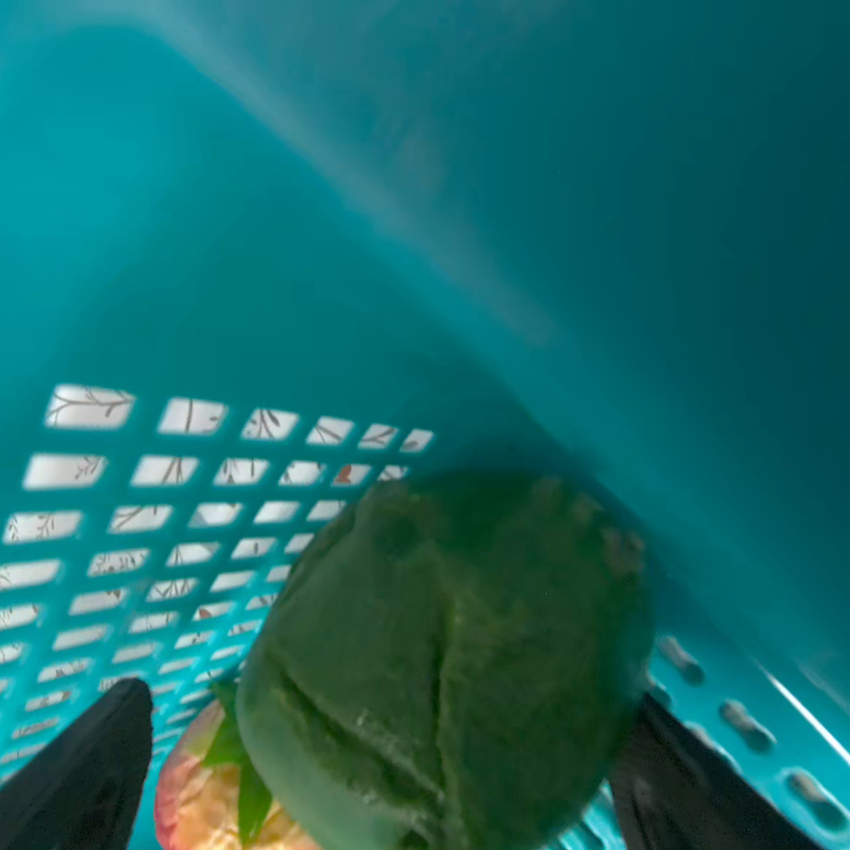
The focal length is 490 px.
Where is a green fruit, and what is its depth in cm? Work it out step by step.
Location: (445, 679)
Opposite edges: (284, 589), (612, 758)
Span in pixels = √((612 − 284)² + (758 − 589)²) = 369 px
Actual span ≈ 6.0 cm
Distance = focal length × actual span ÷ span in pixels = 490 × 6.0 ÷ 369 = 8.0 cm
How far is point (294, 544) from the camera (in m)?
0.11
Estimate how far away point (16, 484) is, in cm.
6.5
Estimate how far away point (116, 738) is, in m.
0.08
